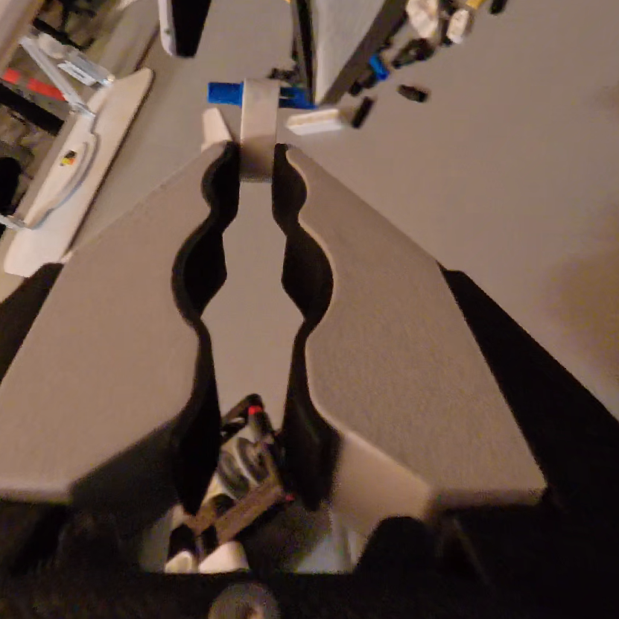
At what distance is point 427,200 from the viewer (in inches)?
9.30

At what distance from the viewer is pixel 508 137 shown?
221 mm

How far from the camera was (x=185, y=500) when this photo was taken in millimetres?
79

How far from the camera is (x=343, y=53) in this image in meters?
0.10

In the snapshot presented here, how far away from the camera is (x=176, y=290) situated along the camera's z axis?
0.295 feet

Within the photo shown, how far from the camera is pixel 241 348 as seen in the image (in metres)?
0.28

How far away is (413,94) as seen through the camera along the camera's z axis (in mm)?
259

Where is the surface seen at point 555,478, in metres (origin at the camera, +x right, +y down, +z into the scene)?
(0.026, 0.017, 0.073)

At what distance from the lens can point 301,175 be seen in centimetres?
11.7

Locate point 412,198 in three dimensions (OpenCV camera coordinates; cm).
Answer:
(3.9, -4.7, 24.2)

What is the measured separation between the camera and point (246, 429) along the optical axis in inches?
8.28
